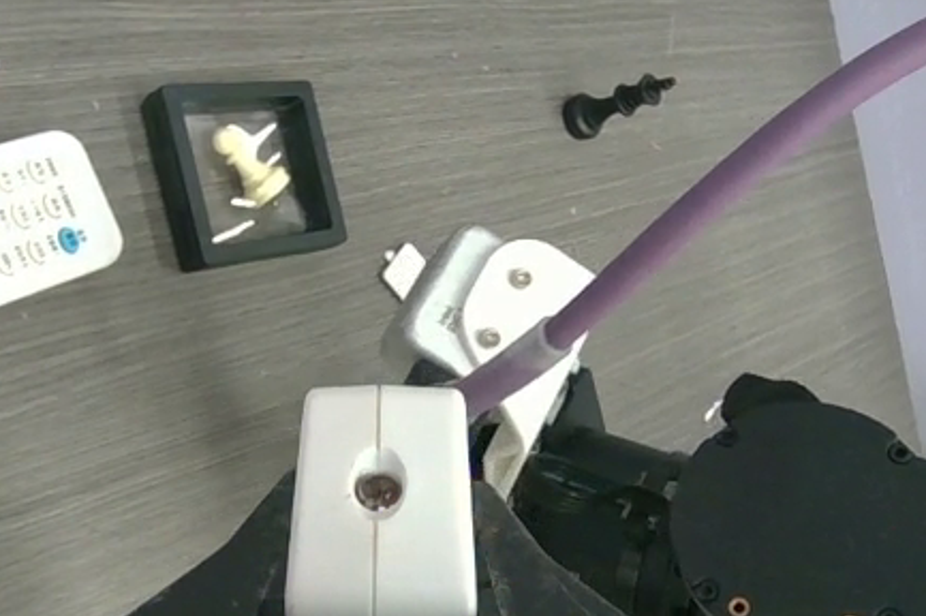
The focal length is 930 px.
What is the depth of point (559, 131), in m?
0.512
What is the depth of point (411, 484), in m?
0.104
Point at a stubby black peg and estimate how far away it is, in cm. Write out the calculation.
Pixel: (584, 110)
Edge pixels: (565, 125), (659, 78)
Size in pixels = √((659 - 565)² + (125 - 78)²) = 105 px
Physical size ≈ 5.6 cm
Depth = focal length · physical size / size in pixels = 930 · 5.6 / 105 = 49.6 cm
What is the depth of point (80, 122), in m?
0.341
